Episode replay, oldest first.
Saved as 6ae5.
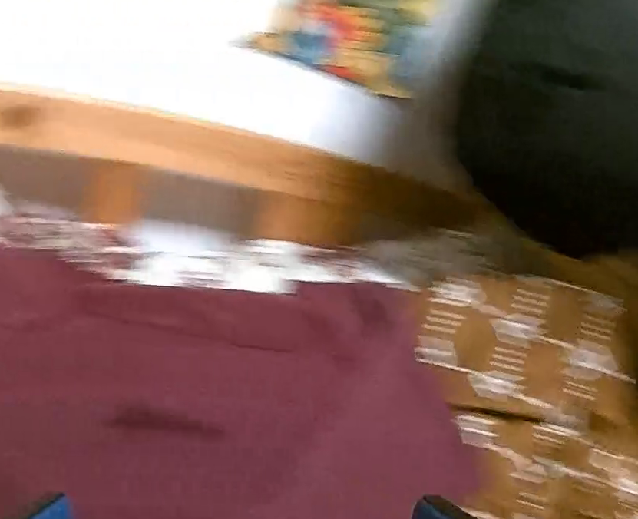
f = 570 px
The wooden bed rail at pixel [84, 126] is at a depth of 478 millimetres.
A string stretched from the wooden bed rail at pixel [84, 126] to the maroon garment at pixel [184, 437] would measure 303 millimetres.
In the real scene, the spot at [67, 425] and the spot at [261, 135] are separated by 372 millimetres, point to point.
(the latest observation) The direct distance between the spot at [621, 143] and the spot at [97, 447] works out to 468 millimetres.
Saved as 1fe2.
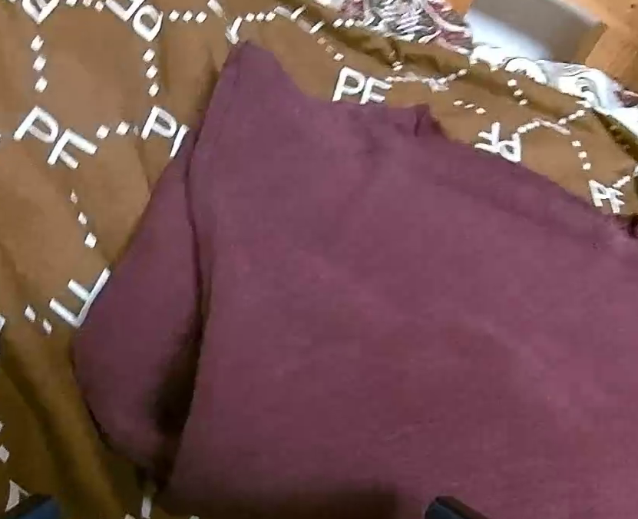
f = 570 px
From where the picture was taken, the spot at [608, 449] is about 252 millimetres away.
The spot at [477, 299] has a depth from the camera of 289 millimetres.
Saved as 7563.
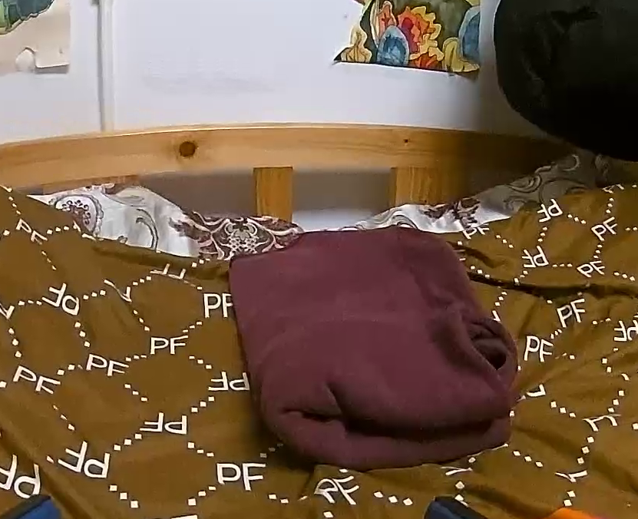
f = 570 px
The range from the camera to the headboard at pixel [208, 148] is 681 millimetres.
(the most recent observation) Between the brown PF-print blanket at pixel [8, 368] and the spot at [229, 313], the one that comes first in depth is the brown PF-print blanket at pixel [8, 368].
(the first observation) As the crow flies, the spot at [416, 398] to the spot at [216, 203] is 293 millimetres.
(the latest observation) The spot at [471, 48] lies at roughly 824 millimetres from the camera.
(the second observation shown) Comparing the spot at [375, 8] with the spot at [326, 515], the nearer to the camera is the spot at [326, 515].
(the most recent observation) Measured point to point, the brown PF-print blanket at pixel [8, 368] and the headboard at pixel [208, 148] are 399 millimetres apart.
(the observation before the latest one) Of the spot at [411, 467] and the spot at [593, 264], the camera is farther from the spot at [593, 264].
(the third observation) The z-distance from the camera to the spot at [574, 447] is 379 millimetres.
